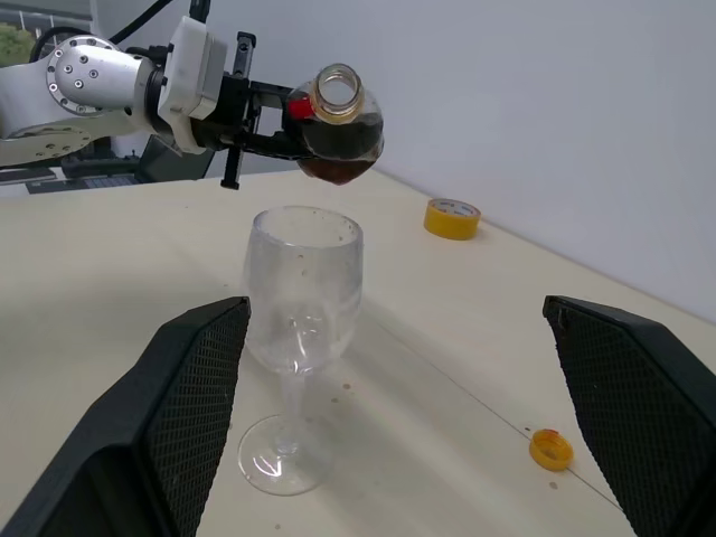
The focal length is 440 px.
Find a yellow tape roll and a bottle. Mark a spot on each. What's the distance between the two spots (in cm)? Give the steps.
Yellow tape roll: pixel (451, 218), depth ≈ 69.0 cm
Bottle: pixel (331, 112), depth ≈ 27.2 cm
Difference across the image ≈ 16.6 cm
Depth difference = 69.0 - 27.2 = 41.8 cm
Straight-line distance = sqrt(difference across the image^2 + depth difference^2) = sqrt(16.6^2 + 41.8^2) = 45.0 cm
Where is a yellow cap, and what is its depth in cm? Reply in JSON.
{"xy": [550, 450], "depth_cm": 33.5}
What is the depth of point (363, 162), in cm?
30.6
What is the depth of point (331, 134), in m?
0.281
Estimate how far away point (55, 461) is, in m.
0.056
